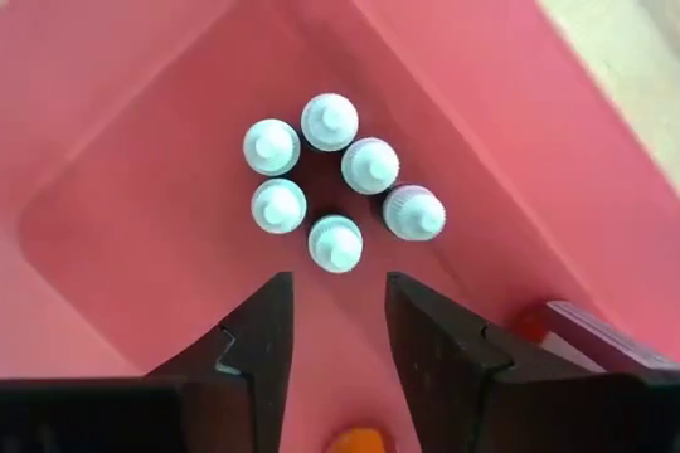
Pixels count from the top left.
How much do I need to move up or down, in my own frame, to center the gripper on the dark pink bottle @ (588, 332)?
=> 2.9cm down in the tool frame.
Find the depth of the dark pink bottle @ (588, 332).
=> I'd estimate 14.2cm.
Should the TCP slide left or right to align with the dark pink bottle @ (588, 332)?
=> Right, that's it.
